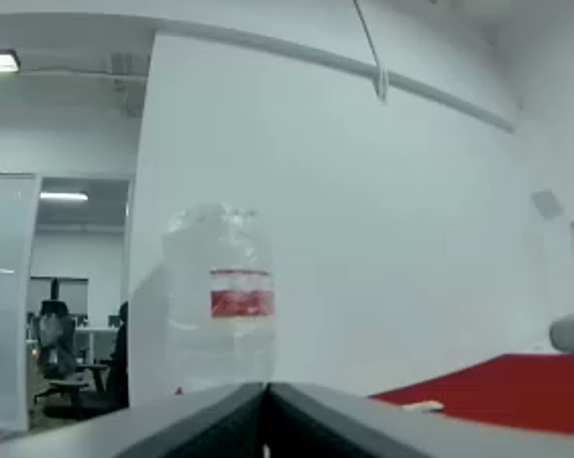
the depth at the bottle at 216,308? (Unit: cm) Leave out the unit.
59.5
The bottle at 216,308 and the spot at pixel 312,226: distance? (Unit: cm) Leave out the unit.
55.0
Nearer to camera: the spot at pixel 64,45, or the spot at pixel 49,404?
spot at pixel 64,45
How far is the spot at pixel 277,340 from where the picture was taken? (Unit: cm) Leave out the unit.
91.6
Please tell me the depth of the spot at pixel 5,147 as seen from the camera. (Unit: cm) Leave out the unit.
224.4
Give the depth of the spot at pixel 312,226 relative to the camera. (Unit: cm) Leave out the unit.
106.7
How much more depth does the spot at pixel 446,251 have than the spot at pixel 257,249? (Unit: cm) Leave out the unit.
64.2
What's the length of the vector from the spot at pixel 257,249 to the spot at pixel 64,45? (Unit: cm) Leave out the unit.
123.3
